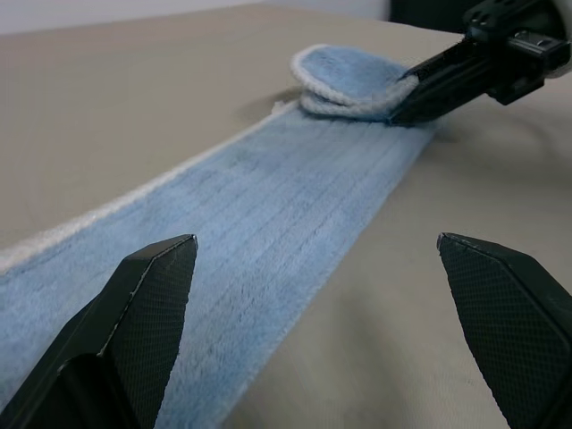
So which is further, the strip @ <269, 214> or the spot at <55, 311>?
strip @ <269, 214>
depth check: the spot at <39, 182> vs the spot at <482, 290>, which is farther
spot at <39, 182>
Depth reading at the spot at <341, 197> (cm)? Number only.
19
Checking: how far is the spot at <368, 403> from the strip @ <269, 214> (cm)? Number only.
10
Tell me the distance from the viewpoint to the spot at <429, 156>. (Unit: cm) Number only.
23
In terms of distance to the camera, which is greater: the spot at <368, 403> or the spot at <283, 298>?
spot at <283, 298>
